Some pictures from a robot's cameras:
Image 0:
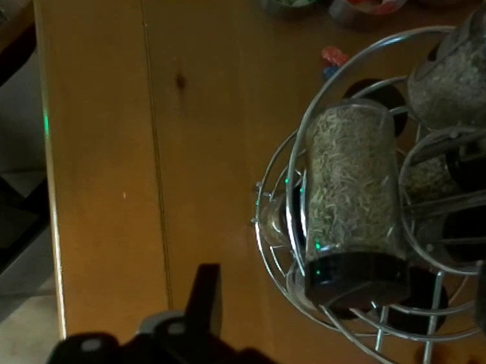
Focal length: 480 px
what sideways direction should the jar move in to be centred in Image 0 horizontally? Left
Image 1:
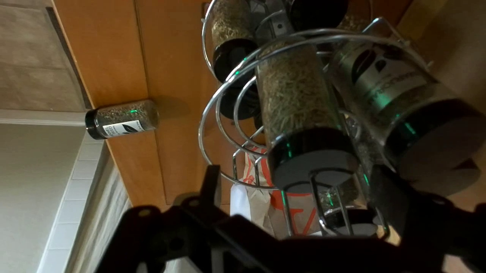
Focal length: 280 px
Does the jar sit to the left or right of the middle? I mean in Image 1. Left
